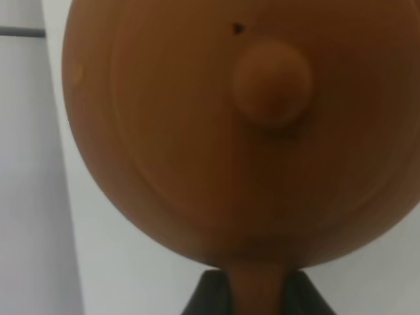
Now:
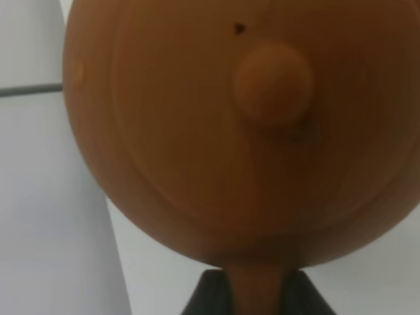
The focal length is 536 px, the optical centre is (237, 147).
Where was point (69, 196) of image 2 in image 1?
[16, 148]
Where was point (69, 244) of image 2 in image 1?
[11, 198]
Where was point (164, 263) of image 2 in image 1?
[113, 224]
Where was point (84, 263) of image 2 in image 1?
[25, 219]
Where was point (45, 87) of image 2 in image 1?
[1, 29]
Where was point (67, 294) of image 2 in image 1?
[4, 250]
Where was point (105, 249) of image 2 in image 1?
[50, 206]
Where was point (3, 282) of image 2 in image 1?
out of view
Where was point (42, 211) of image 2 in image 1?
out of view
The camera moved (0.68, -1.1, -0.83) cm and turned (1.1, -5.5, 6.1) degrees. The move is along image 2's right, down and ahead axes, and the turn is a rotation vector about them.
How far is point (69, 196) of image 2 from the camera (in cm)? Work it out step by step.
In image 1: (16, 148)
Lens distortion: small
With the camera's turn undone = (16, 148) rotated by (-1.1, 5.5, -6.1) degrees = (76, 178)
Parallax in y = 178 - 196 = -18 px
Pixels from centre = 178 - 147 = 31 px
Depth = (focal length * move down - pixels from centre * move ahead) / parallax = (536 * (-1.1) - 31 * (-0.83)) / (-18) = (-589.6 - (-25.73)) / (-18) = -563.87 / (-18) = 31.3 cm
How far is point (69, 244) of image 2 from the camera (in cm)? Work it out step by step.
In image 1: (11, 198)
Lens distortion: small
With the camera's turn undone = (11, 198) rotated by (-1.1, 5.5, -6.1) degrees = (76, 227)
Parallax in y = 227 - 244 = -17 px
Pixels from centre = 227 - 147 = 80 px
Depth = (focal length * move down - pixels from centre * move ahead) / parallax = (536 * (-1.1) - 80 * (-0.83)) / (-17) = (-589.6 - (-66.4)) / (-17) = -523.2 / (-17) = 30.8 cm
